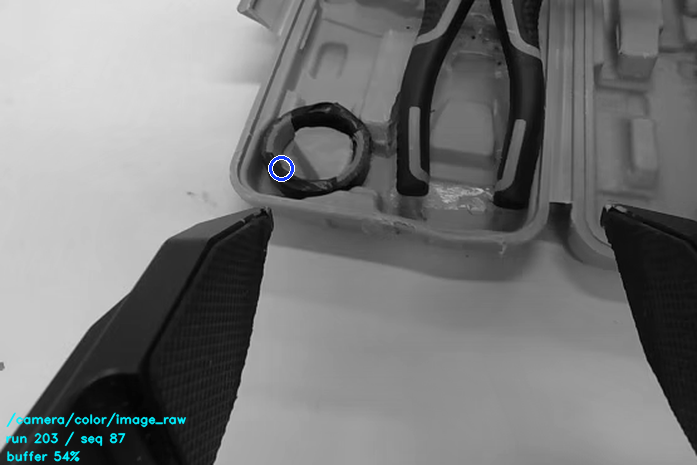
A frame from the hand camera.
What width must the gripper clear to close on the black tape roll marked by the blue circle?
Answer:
44 millimetres
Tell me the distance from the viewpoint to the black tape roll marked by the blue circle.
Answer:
196 millimetres
